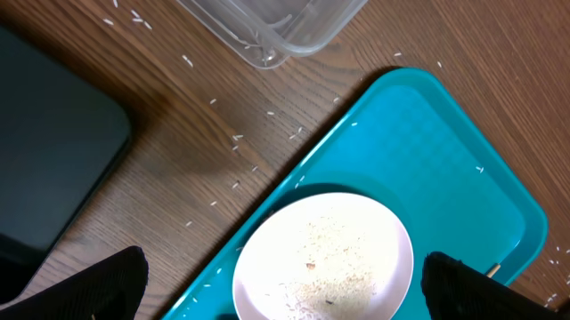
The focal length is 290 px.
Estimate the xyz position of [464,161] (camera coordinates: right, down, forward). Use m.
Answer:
(0.192, 0.001, 0.309)

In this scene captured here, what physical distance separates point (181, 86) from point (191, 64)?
0.066ft

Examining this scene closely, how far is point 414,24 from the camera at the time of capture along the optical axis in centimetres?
26.7

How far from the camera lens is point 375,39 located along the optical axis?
0.863 feet

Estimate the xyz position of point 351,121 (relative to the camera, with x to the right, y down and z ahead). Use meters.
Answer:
(0.061, -0.037, 0.272)

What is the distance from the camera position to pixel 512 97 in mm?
306

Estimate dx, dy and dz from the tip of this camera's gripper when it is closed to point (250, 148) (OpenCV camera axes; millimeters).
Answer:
(-31, -45, 169)

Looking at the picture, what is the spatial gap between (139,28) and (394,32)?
0.717 ft

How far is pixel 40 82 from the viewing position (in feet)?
0.714

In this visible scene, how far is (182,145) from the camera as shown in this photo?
9.91 inches

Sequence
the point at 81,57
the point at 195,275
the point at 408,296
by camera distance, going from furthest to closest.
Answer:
the point at 408,296, the point at 195,275, the point at 81,57

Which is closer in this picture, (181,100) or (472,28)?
(181,100)

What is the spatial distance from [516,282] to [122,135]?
1.603ft

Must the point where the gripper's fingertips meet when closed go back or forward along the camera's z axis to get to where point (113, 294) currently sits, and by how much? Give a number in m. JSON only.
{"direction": "back", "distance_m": 0.017}

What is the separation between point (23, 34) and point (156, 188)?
0.149m

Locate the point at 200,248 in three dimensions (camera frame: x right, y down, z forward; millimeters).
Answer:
(-82, 84, 277)

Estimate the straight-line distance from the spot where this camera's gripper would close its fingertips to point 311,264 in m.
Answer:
0.209

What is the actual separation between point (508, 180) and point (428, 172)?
0.316 ft

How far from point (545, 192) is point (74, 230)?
50.9cm

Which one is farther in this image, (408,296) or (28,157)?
(408,296)

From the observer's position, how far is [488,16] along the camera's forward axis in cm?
27.9

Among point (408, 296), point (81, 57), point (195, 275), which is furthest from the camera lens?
point (408, 296)

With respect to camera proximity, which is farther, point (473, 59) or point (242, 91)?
point (473, 59)

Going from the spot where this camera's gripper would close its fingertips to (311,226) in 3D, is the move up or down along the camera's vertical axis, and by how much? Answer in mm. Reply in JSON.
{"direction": "down", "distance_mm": 29}

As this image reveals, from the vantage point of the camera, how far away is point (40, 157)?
23.1 centimetres

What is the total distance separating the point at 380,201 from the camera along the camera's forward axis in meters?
0.301

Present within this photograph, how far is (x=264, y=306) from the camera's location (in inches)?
11.37
